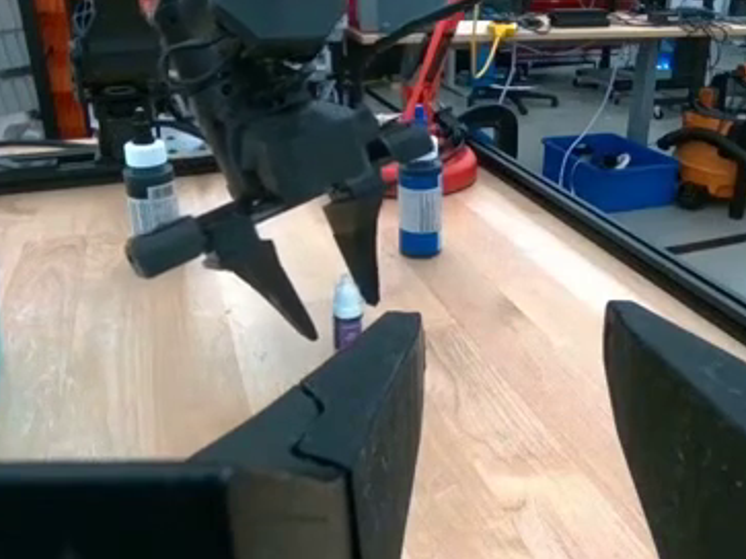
How far forward must the end effector still travel before its fingertips come level with the small bottle at (x=346, y=311)?
250 mm
How far must the arm move sideways so the gripper is aligned with the small bottle at (x=346, y=311)?
left by 73 mm
